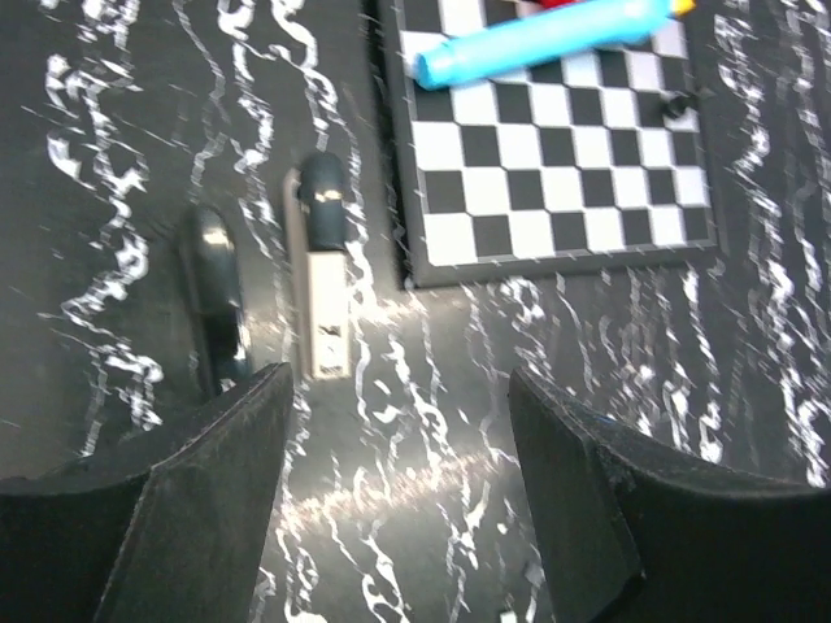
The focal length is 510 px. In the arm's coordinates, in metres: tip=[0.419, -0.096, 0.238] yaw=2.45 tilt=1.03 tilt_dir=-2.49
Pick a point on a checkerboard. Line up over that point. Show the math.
Checkerboard: at (552, 168)
Spot straight below the gripper: (293, 375)
Gap right in the image ≈ 0.200 m
Gap up in the image ≈ 0.169 m
Image right, in the arm's axes = (cos(yaw), sin(yaw)) = (cos(2.45), sin(2.45)) = (-0.770, 0.638)
Image up, in the arm's axes = (-sin(yaw), cos(yaw)) = (-0.638, -0.770)
Move = gap right × image right + gap up × image up = 0.200 × (-0.770, 0.638) + 0.169 × (-0.638, -0.770) = (-0.262, -0.003) m
Target = tip + move = (0.419, -0.096) + (-0.262, -0.003) = (0.157, -0.099) m
Distance to move = √((-0.262)² + (-0.003)²) = 0.262 m
Lined up before moving (within 0.02 m)? 0.262 ≥ 0.02, so no
